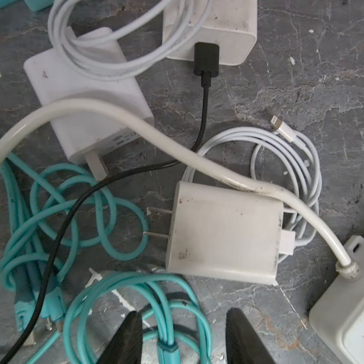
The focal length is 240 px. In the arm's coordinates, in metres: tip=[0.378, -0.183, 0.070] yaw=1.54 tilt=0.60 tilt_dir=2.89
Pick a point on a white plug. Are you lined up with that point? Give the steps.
White plug: pixel (225, 235)
Where the gripper would land if lowered straight down: (171, 288)
Gap right in the picture ≈ 0.026 m
Gap up in the picture ≈ 0.032 m
Picture right, in the arm's axes = (cos(yaw), sin(yaw)) = (cos(1.54), sin(1.54)) = (0.031, 1.000)
Picture up, in the arm's axes = (-sin(yaw), cos(yaw)) = (-1.000, 0.031)
Move = gap right × picture right + gap up × picture up = 0.026 × (0.031, 1.000) + 0.032 × (-1.000, 0.031) = (-0.031, 0.027) m
Target = tip + move = (0.378, -0.183) + (-0.031, 0.027) = (0.347, -0.156) m
Length of the move = √((-0.031)² + 0.027²) = 0.041 m
Lined up (within 0.02 m)? 0.041 ≥ 0.02, so no
